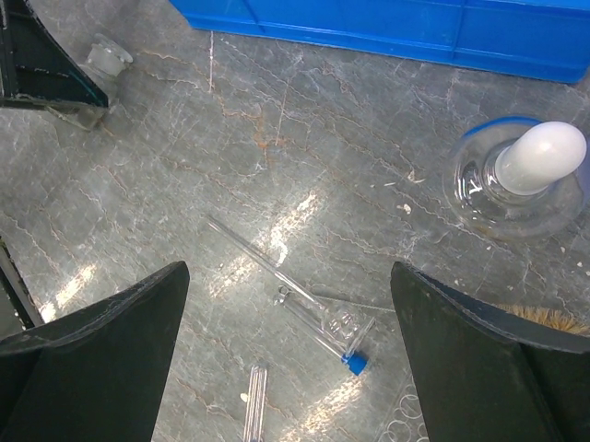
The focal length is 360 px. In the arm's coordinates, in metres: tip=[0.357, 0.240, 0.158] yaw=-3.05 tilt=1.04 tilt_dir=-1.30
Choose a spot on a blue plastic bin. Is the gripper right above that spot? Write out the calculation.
Blue plastic bin: at (537, 39)
Where the gripper would land: (342, 273)
Offset right in the image ≈ 0.132 m
Offset up in the image ≈ 0.140 m
Image right, in the arm's axes = (cos(yaw), sin(yaw)) = (cos(-3.05), sin(-3.05)) = (-0.996, -0.091)
Image up, in the arm's axes = (-sin(yaw), cos(yaw)) = (0.091, -0.996)
Move = offset right × image right + offset up × image up = 0.132 × (-0.996, -0.091) + 0.140 × (0.091, -0.996) = (-0.119, -0.151) m
Target = tip + move = (0.357, 0.240) + (-0.119, -0.151) = (0.238, 0.089) m
Distance to move = √((-0.119)² + (-0.151)²) = 0.192 m
Lined up (within 0.02 m)? 0.192 ≥ 0.02, so no
